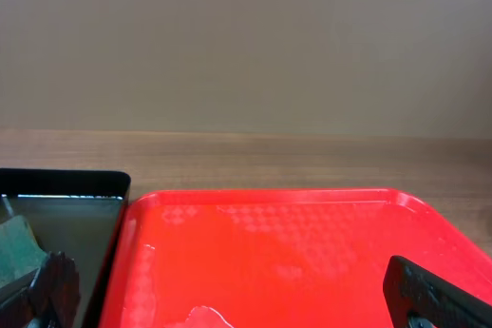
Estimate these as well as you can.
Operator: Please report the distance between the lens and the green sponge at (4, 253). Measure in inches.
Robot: 11.1
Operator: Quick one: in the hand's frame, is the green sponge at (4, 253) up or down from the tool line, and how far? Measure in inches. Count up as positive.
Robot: -5.0
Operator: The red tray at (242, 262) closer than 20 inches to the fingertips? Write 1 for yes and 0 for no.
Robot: 1
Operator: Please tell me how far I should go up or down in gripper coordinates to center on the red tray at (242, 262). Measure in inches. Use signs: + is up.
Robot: -6.5
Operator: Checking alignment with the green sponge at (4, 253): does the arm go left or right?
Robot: left
